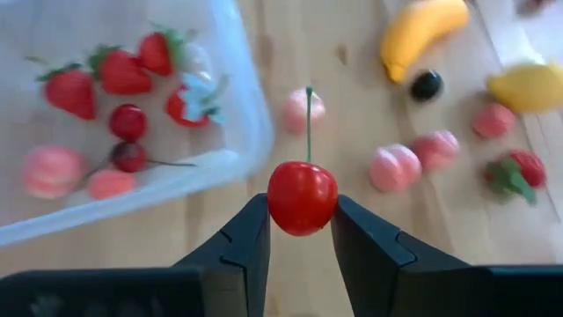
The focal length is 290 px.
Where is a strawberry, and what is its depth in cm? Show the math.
Location: (124, 78)
Endpoints: (100, 46), (134, 93)
Size in the image = √((134 − 100)² + (93 − 46)²) = 58 px
True size ≈ 3.9 cm
Distance = focal length × true size ÷ size in the image = 290 × 3.9 ÷ 58 = 19.5 cm
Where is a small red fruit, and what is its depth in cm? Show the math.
Location: (302, 184)
Endpoints: (302, 162), (302, 235)
Size in the image = 235 − 162 = 73 px
True size ≈ 2.5 cm
Distance = focal length × true size ÷ size in the image = 290 × 2.5 ÷ 73 = 9.9 cm
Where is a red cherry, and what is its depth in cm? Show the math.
Location: (127, 119)
Endpoints: (109, 122), (146, 122)
Size in the image = 146 − 109 = 37 px
True size ≈ 2.4 cm
Distance = focal length × true size ÷ size in the image = 290 × 2.4 ÷ 37 = 18.8 cm
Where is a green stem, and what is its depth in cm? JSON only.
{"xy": [308, 91], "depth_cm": 20.8}
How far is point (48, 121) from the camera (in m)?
0.213
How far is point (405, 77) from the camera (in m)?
0.245
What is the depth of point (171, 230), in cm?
19.6
